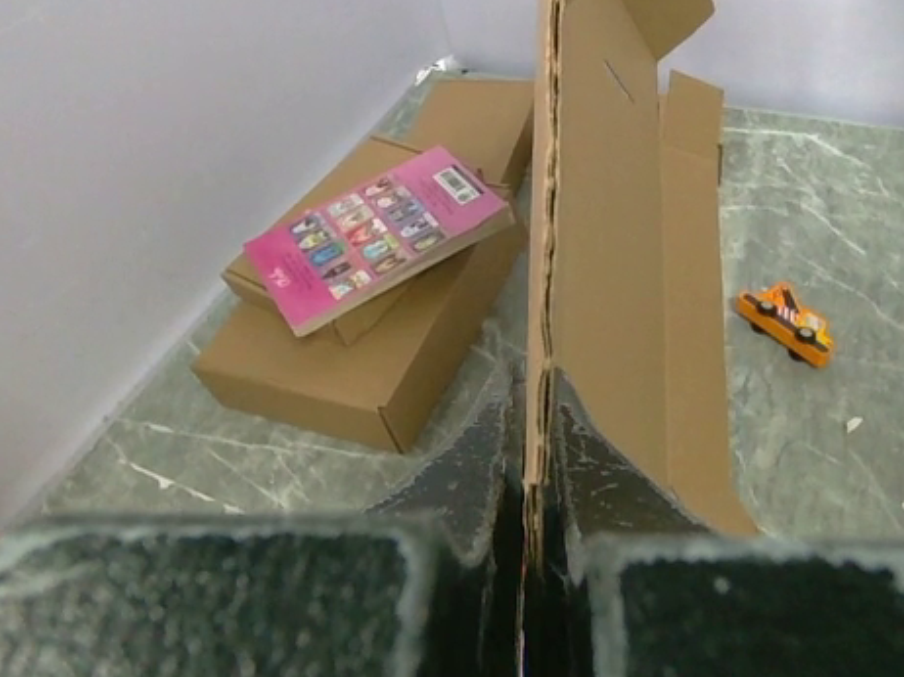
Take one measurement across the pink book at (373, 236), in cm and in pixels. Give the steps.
Physical size ≈ 19.6 cm
Opposite edges: (270, 292), (479, 179)
Size in the image = √((479 - 270)² + (292 - 179)²) = 238 px
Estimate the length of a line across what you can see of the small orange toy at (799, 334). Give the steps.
Physical size ≈ 7.8 cm
Opposite edges: (758, 293), (826, 361)
Size in the image = √((826 - 758)² + (361 - 293)²) = 96 px
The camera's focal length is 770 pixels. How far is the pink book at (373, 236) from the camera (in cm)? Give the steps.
Distance = focal length × physical size / size in the image = 770 × 19.6 / 238 = 63.4 cm
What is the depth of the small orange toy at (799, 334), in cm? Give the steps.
Distance = focal length × physical size / size in the image = 770 × 7.8 / 96 = 62.6 cm
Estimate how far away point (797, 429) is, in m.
0.57
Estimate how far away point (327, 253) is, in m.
0.63
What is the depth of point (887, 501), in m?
0.52
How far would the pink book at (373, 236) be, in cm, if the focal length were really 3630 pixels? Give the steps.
Distance = focal length × physical size / size in the image = 3630 × 19.6 / 238 = 298.9 cm
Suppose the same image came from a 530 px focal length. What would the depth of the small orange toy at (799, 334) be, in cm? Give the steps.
Distance = focal length × physical size / size in the image = 530 × 7.8 / 96 = 43.1 cm
